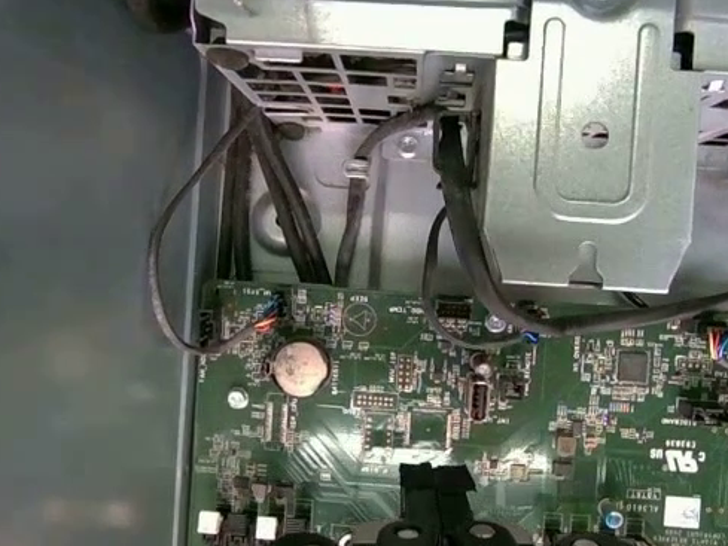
- distance to the motherboard near (588, 399) minus distance to the point at (648, 283) (metres): 0.082
- farther item, the point at (626, 219) vs the point at (707, 372): point at (707, 372)
- nearer of the point at (255, 533) and the point at (87, 450): point at (87, 450)
- the point at (392, 33) depth (from camera) (metres): 0.138
- depth at the point at (724, 485) (metres): 0.212
